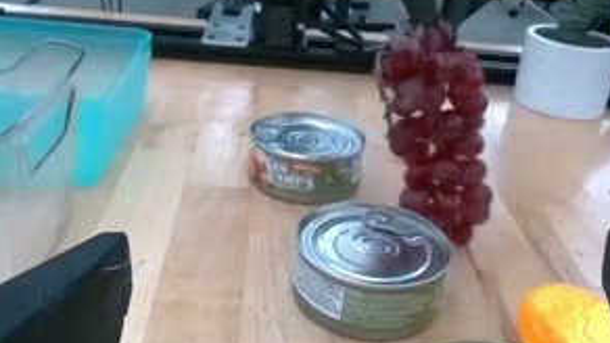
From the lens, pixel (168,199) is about 478 millimetres away.
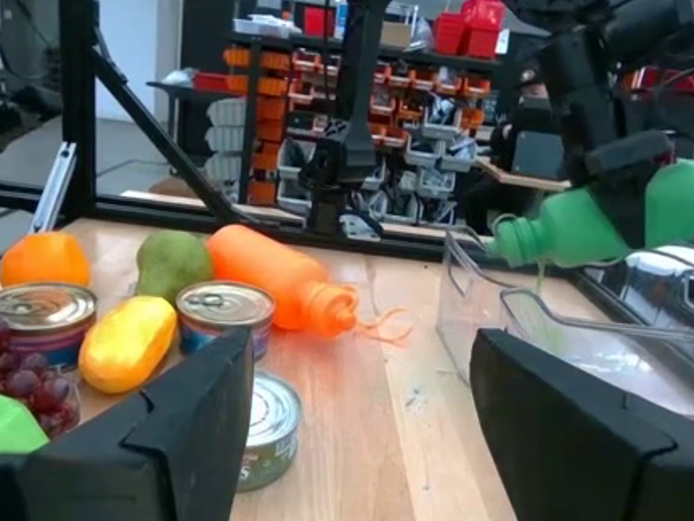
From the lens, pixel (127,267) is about 595 millimetres away.
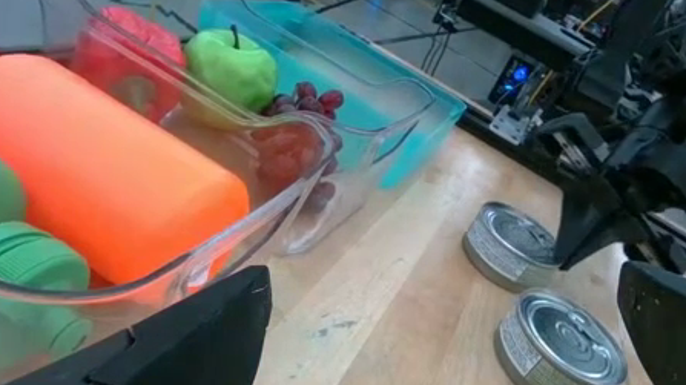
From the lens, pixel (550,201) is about 633 millimetres away.
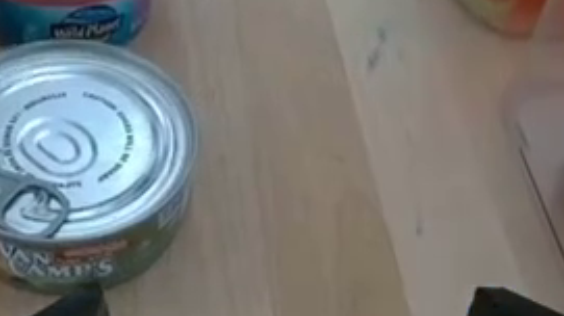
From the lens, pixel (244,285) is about 229 millimetres away.
